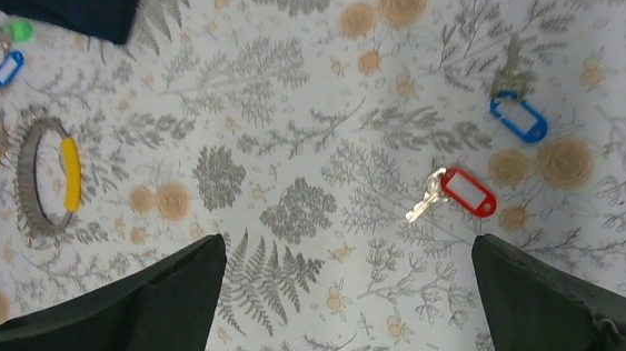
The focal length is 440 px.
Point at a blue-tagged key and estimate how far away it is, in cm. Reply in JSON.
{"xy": [517, 114], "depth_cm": 33.2}
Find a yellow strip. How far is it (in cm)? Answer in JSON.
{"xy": [70, 153], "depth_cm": 47.4}
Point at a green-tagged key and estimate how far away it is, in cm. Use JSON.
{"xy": [18, 29], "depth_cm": 49.6}
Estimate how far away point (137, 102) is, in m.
0.448
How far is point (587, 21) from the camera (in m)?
0.317
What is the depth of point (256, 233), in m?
0.407
